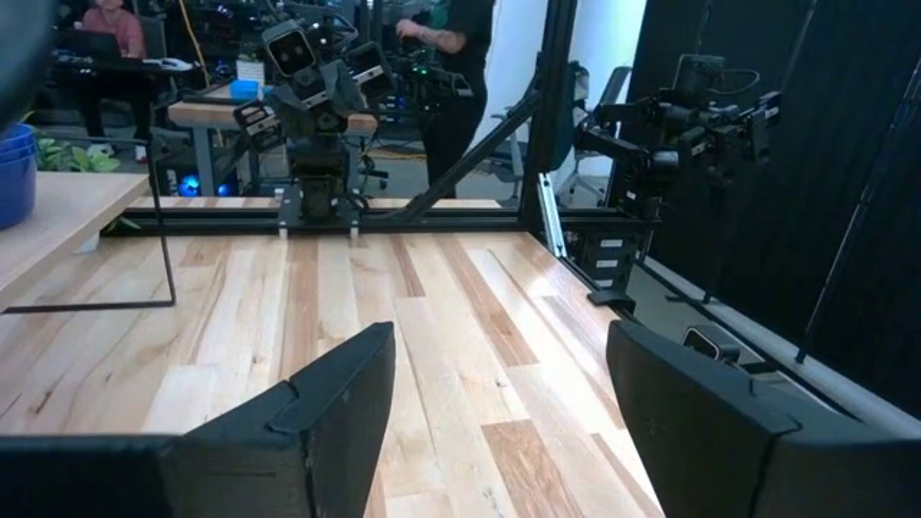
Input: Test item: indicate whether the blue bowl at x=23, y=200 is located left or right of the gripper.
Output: Left, I think.
